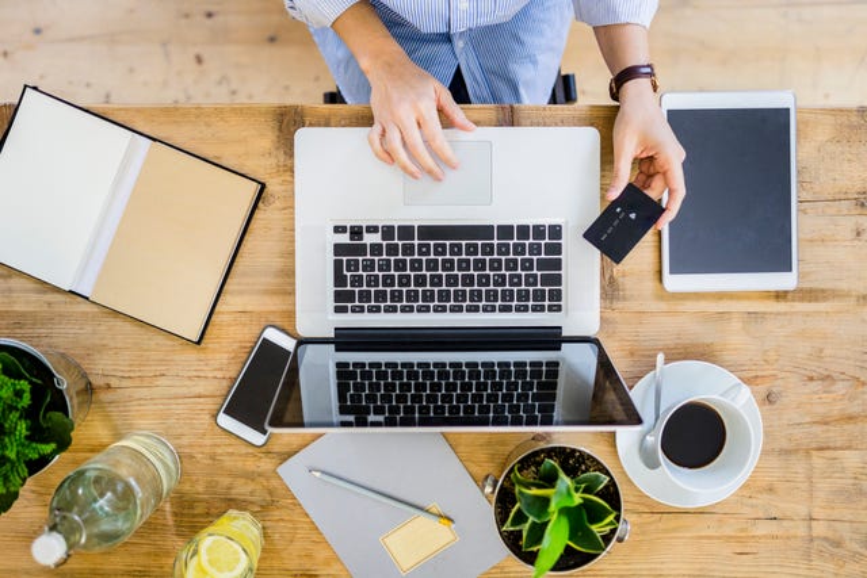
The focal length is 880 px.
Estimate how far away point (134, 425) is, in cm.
106.5
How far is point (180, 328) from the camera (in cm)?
105.7
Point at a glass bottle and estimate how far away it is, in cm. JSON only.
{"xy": [107, 497], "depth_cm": 97.0}
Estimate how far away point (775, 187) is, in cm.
104.0
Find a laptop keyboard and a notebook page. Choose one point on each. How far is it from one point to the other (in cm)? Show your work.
Laptop keyboard: pixel (447, 268), depth ~ 104.2 cm
Notebook page: pixel (175, 241), depth ~ 105.1 cm
Offset in the image plane ~ 32.7 cm
Depth offset = 105.1 - 104.2 = 0.9 cm
Total distance = sqrt(offset in the image plane**2 + depth offset**2) = sqrt(32.7**2 + 0.9**2) = 32.7 cm
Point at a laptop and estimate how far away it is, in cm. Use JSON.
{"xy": [450, 287], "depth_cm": 104.3}
